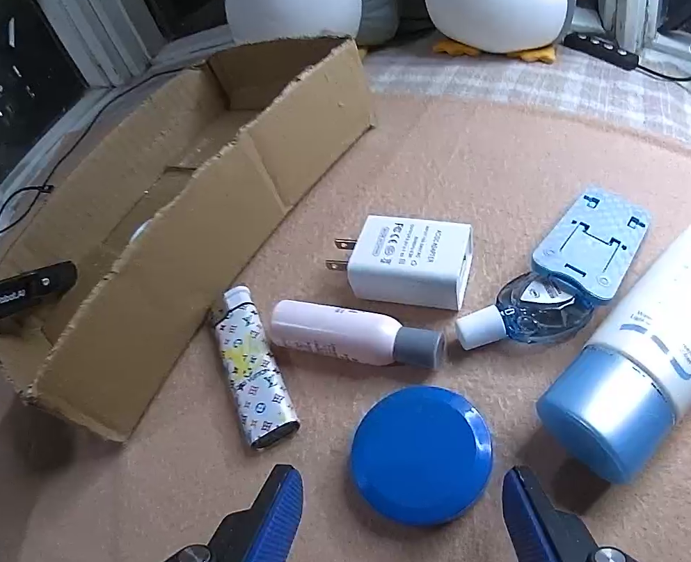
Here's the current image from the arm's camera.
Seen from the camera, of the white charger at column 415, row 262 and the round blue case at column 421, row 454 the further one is the white charger.
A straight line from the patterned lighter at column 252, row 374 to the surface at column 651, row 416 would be 15.3 centimetres long.
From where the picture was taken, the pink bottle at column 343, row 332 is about 16.7 centimetres away.
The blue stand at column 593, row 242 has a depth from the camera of 16.1 centimetres.
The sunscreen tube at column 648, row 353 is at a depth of 11.4 centimetres.
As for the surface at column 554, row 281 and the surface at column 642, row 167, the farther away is the surface at column 642, row 167.
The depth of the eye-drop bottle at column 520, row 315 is 15.4 centimetres.
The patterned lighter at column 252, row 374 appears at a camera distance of 17.7 centimetres.
